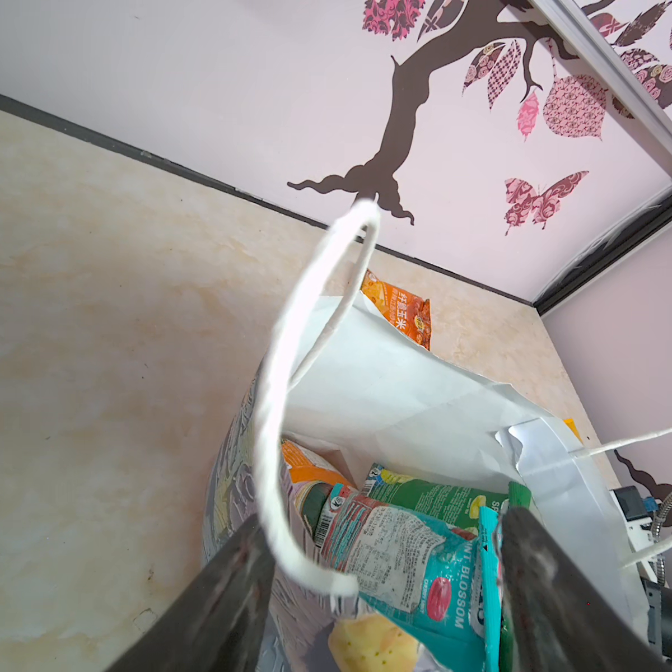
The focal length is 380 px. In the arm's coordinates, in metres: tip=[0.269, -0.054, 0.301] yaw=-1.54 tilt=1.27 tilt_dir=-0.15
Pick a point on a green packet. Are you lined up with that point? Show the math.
Green packet: at (449, 502)
Where the gripper would land if it went straight down: (173, 647)
Error right in the image ~ 0.138 m
Error up in the image ~ 0.072 m
Image right, in the arm's axes = (cos(yaw), sin(yaw)) = (cos(-1.54), sin(-1.54)) = (0.031, -1.000)
Image up, in the arm's axes = (-sin(yaw), cos(yaw)) = (1.000, 0.031)
Move = error right * image right + error up * image up = 0.138 * (0.031, -1.000) + 0.072 * (1.000, 0.031) = (0.076, -0.136) m
New position = tip + move = (0.269, -0.054) + (0.076, -0.136) = (0.345, -0.190) m
Distance to move = sqrt(0.076**2 + (-0.136)**2) = 0.156 m
Lined up (within 0.02 m)? 0.156 >= 0.02, so no
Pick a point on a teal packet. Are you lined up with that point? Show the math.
Teal packet: at (415, 565)
Where the gripper would land if it went straight down: (173, 647)
Error right in the image ~ 0.088 m
Error up in the image ~ 0.023 m
Image right, in the arm's axes = (cos(yaw), sin(yaw)) = (cos(-1.54), sin(-1.54)) = (0.031, -1.000)
Image up, in the arm's axes = (-sin(yaw), cos(yaw)) = (1.000, 0.031)
Move = error right * image right + error up * image up = 0.088 * (0.031, -1.000) + 0.023 * (1.000, 0.031) = (0.026, -0.087) m
New position = tip + move = (0.269, -0.054) + (0.026, -0.087) = (0.295, -0.141) m
Distance to move = sqrt(0.026**2 + (-0.087)**2) = 0.091 m
Lined up (within 0.02 m)? 0.091 >= 0.02, so no
